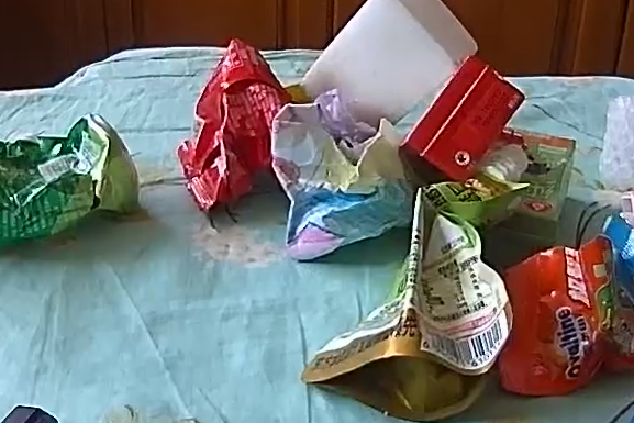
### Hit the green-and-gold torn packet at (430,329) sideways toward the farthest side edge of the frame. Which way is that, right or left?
left

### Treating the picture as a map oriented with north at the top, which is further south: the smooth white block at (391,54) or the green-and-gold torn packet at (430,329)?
the green-and-gold torn packet

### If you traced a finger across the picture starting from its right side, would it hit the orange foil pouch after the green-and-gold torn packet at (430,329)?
no

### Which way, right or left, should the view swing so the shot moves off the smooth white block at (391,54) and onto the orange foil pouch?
right

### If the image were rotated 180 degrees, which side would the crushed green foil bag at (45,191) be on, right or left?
right

